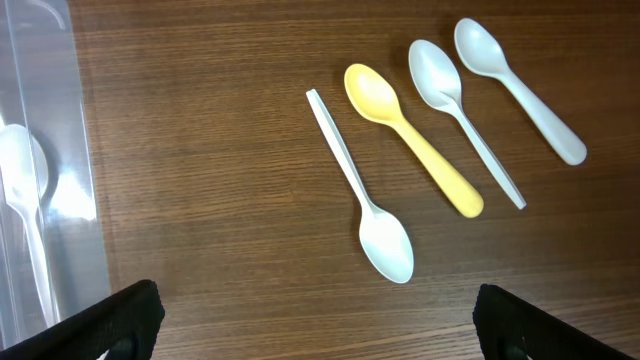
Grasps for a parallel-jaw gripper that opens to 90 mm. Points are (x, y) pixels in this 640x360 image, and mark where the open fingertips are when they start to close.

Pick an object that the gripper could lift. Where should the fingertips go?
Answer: [[399, 157], [429, 128]]

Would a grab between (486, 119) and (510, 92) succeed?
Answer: No

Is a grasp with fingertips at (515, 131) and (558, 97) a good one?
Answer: Yes

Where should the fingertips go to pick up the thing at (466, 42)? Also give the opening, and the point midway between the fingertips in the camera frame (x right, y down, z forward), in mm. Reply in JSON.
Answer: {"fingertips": [[504, 110], [531, 79]], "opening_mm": 36, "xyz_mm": [171, -71, 273]}

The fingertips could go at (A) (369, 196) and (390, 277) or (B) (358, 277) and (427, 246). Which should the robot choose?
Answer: B

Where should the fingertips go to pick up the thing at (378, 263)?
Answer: [[348, 265], [411, 209]]

